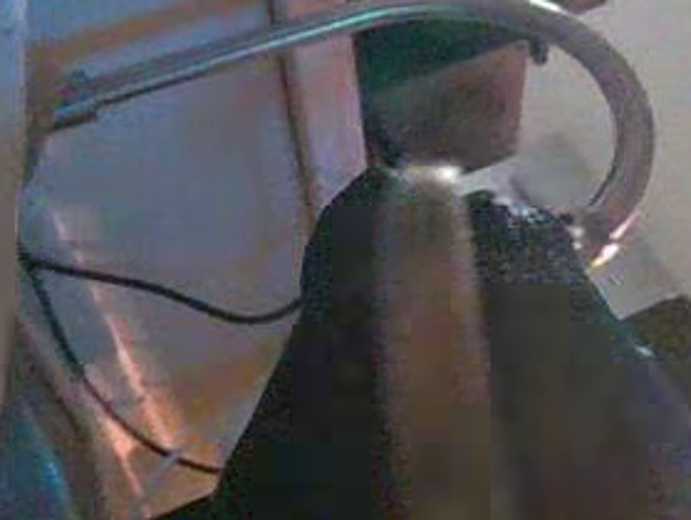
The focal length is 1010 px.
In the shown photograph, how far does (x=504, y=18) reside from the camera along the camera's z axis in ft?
1.451

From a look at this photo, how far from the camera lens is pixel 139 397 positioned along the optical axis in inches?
29.95

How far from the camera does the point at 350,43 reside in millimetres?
560

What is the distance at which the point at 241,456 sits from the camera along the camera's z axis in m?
0.074

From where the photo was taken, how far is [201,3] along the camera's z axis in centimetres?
51.2

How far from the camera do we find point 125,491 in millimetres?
668

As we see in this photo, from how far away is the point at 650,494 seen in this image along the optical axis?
6.6cm

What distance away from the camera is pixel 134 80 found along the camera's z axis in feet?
1.531

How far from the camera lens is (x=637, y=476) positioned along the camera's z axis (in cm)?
6.7
